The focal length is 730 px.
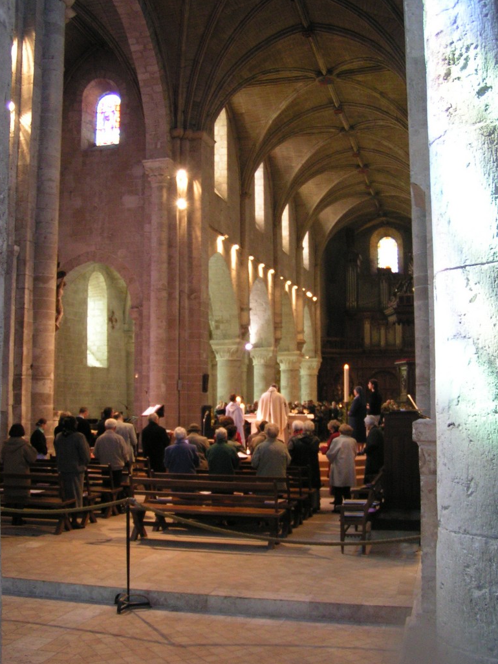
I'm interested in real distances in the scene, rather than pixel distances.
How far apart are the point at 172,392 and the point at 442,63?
1610 centimetres

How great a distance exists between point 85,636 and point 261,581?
1719mm

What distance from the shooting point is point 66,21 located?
12557 millimetres

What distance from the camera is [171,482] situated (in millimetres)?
8564

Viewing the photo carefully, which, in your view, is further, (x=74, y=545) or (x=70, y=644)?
(x=74, y=545)

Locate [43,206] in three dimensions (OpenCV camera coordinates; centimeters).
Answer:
(-336, -205, 1187)

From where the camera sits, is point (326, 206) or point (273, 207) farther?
point (326, 206)

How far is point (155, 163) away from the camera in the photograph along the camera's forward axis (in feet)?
60.9

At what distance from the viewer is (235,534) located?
622 centimetres

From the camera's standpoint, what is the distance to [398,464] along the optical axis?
881 cm

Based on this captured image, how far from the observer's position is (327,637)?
16.6 ft

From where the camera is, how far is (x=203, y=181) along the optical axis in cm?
1963

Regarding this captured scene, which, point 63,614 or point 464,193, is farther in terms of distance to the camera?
point 63,614

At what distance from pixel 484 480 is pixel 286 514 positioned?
608 centimetres

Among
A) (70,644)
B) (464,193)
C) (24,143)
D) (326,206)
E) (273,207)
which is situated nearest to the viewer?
(464,193)

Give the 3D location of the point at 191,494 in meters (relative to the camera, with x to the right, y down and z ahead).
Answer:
(-0.66, 1.85, 8.30)

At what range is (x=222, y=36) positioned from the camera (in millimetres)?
19189

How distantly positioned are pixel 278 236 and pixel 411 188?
83.6ft

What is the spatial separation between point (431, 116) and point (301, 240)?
1259 inches

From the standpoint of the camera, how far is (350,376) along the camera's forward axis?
39902 millimetres

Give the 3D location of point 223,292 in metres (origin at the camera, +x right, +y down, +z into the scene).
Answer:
(-0.86, -1.34, 24.53)

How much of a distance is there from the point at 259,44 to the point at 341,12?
7.98 feet

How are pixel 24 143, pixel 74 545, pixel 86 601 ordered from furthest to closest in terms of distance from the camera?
pixel 24 143, pixel 74 545, pixel 86 601
